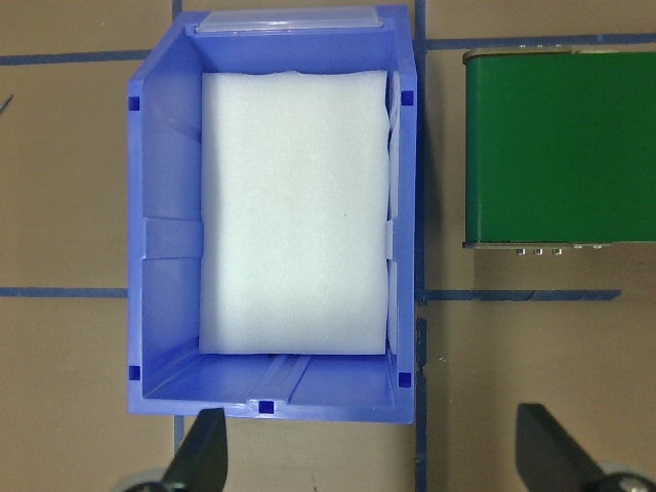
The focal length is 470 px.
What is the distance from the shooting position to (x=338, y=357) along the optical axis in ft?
1.41

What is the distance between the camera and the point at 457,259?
1.466 feet

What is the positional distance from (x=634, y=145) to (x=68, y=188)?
1.689 feet

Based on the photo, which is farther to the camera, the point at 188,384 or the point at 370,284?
the point at 370,284

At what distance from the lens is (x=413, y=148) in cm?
31.7

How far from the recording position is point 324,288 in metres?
0.42

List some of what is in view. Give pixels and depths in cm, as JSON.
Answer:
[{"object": "white foam floor", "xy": [295, 210], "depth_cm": 42.7}]

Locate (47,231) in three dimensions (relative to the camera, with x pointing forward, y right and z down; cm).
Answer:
(48.3, -29.0, -1.6)

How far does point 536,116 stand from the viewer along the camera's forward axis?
14.61 inches

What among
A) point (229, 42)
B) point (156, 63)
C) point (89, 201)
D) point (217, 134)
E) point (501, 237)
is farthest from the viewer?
point (89, 201)

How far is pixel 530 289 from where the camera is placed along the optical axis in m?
0.44

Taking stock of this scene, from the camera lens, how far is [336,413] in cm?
32.2

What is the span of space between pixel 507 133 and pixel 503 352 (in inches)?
7.95

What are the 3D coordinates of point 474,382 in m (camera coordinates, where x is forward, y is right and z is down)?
(0.447, 0.134, 0.129)

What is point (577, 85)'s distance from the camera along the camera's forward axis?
36.8 cm

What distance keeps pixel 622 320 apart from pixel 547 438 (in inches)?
14.97

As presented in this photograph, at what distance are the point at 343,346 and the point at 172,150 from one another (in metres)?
0.22

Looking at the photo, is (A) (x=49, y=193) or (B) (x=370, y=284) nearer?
(B) (x=370, y=284)
